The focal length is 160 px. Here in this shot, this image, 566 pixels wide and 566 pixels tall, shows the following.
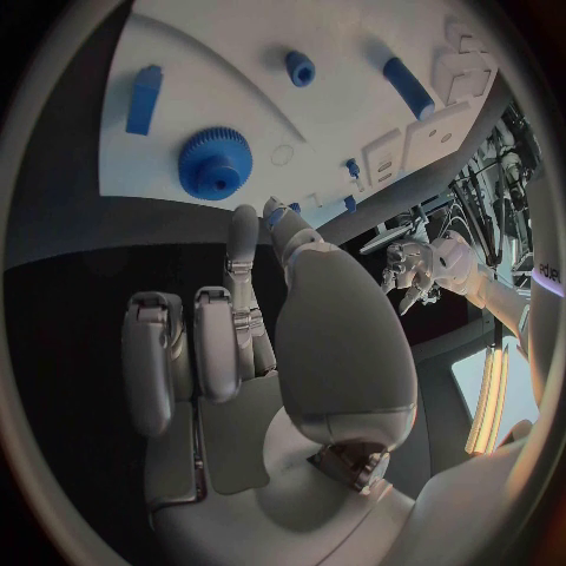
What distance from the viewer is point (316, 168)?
0.540 ft

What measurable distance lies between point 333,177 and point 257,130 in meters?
0.131

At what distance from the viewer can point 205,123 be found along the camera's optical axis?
77mm

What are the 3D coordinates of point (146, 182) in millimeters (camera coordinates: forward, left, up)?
(90, 104, 64)

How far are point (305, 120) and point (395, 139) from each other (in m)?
0.130

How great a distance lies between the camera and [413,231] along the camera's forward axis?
1.165m

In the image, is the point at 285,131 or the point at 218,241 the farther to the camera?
the point at 218,241

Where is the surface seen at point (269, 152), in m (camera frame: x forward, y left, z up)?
(0.124, 0.008, 0.093)

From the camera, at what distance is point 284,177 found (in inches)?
6.47

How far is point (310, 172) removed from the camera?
0.171m

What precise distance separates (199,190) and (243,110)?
0.057 metres

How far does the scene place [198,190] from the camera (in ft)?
0.350

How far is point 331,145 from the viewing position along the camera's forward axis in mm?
135

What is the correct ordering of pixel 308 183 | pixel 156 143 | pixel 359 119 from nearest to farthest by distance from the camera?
1. pixel 156 143
2. pixel 359 119
3. pixel 308 183

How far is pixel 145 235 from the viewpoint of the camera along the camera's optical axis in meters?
0.146

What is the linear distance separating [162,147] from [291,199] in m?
0.171

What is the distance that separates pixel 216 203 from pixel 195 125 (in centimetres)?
8.5

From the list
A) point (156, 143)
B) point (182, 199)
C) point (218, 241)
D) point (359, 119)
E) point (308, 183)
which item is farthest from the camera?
point (218, 241)

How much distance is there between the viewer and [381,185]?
0.245 meters

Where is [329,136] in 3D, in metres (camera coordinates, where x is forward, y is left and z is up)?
(0.113, -0.045, 0.103)

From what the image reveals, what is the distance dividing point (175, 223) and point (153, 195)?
0.182 ft

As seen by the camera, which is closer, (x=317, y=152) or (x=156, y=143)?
(x=156, y=143)

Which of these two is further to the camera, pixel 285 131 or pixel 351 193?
pixel 351 193
